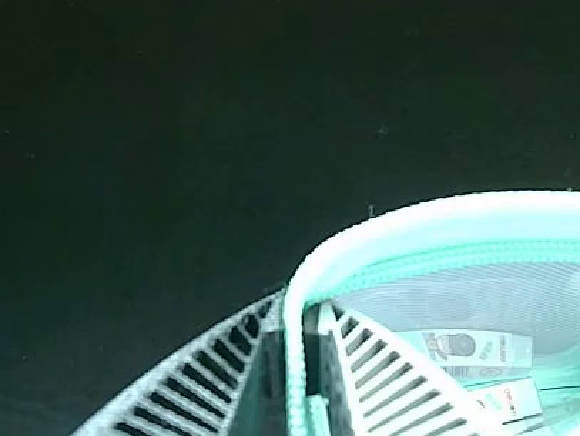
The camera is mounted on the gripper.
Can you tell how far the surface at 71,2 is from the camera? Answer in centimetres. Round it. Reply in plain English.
In camera coordinates, the surface at 71,2 has a depth of 31 cm.
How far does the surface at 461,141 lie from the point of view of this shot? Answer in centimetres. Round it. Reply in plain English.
As far as I can tell, the surface at 461,141 is 28 cm from the camera.
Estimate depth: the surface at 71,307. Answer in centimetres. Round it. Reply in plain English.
The surface at 71,307 has a depth from the camera of 28 cm.
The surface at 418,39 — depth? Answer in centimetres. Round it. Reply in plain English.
Along the camera's viewing axis, the surface at 418,39 is 29 cm out.
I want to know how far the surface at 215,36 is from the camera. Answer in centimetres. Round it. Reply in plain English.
Along the camera's viewing axis, the surface at 215,36 is 30 cm out.
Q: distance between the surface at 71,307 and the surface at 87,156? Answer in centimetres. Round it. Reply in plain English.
The 3D distance between the surface at 71,307 and the surface at 87,156 comes to 7 cm.
